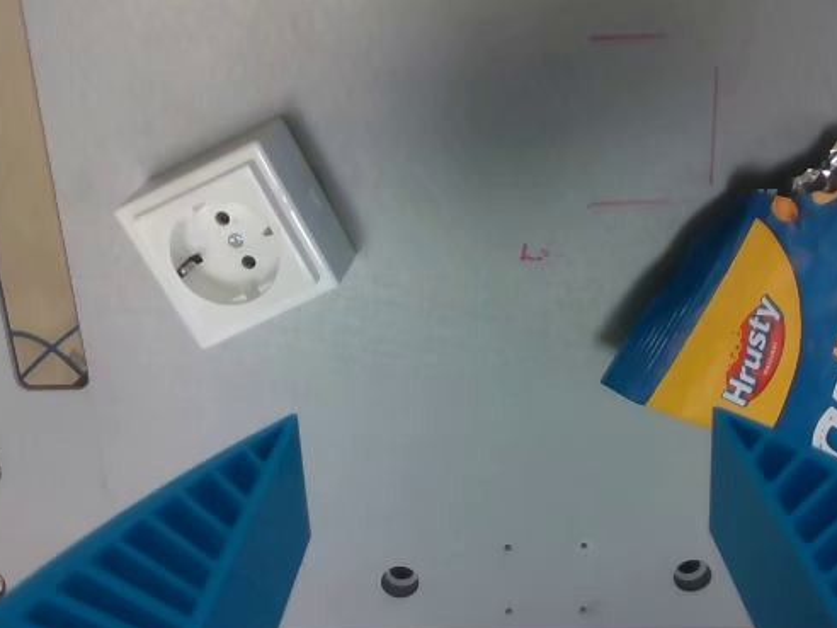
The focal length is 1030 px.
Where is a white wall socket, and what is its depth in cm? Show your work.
Position in the image: (240, 237)
Endpoints: (159, 280), (322, 191)
Size in the image = √((322 - 159)² + (280 - 191)²) = 186 px
Physical size ≈ 7.1 cm
Distance = focal length × physical size / size in the image = 1030 × 7.1 / 186 = 39.3 cm
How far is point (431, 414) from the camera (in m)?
0.47
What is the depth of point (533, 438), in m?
0.47
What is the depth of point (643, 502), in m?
0.49
